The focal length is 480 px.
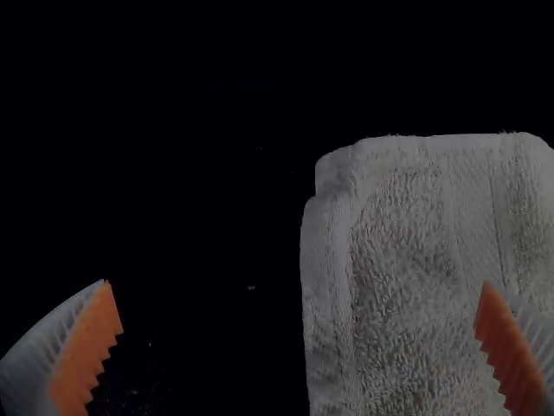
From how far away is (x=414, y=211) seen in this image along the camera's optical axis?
0.166 meters

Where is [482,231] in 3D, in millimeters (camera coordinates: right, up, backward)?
(67, -6, -166)

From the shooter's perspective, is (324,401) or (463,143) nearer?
(324,401)

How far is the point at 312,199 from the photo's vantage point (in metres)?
0.165

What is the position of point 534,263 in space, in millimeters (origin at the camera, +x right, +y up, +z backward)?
(90, -18, -163)

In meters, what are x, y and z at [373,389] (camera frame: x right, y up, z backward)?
(0.023, -0.056, -0.144)

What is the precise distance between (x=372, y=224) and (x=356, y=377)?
0.170 ft

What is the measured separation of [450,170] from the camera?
17.1cm

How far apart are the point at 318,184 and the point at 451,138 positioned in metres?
0.055

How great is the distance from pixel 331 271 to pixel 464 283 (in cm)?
4.9

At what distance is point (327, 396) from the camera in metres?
0.144

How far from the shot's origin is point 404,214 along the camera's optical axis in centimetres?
16.5

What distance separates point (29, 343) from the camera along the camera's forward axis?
92mm

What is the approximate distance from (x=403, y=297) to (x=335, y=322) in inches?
0.97

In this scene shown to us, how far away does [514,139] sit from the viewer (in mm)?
171

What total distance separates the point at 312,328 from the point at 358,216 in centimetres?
4.1

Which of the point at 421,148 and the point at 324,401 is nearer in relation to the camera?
the point at 324,401

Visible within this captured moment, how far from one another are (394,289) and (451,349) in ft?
0.098

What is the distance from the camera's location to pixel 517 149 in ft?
0.555

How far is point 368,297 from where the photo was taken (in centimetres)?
15.4
